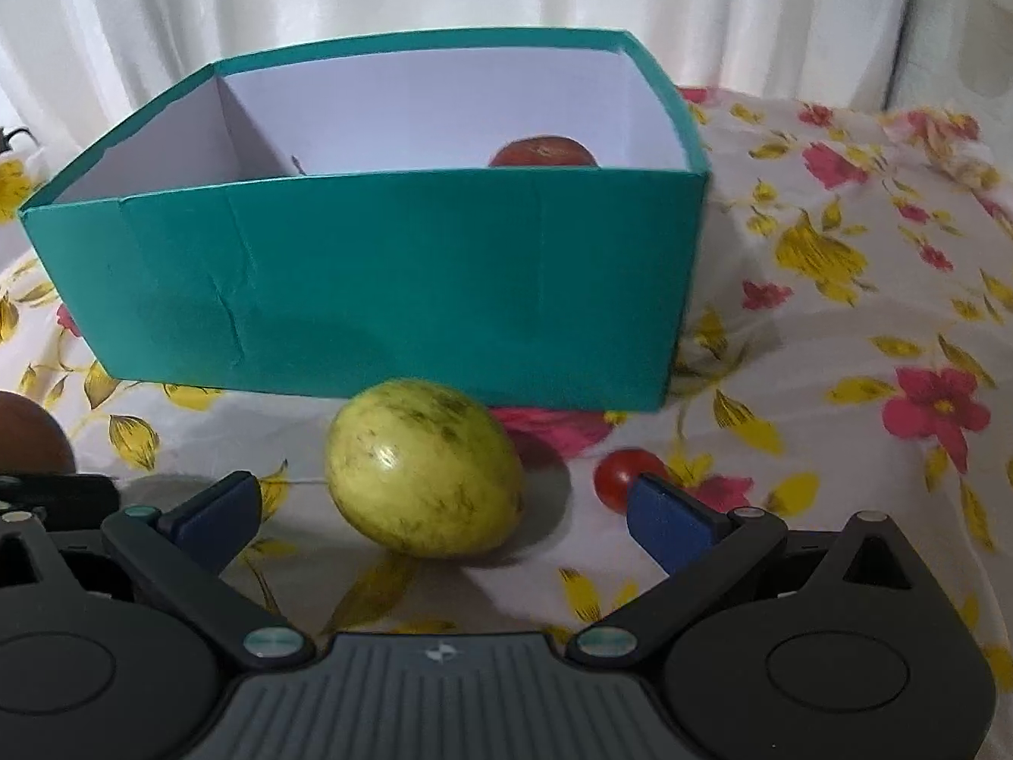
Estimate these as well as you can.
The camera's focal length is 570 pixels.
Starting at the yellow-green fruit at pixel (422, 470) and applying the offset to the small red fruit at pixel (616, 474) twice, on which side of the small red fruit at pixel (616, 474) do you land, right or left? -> Right.
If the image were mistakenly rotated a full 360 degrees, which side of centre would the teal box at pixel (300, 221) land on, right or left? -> Left.
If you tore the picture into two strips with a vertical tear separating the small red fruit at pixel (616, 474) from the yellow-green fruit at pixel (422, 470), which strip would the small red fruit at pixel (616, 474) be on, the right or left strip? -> Right.
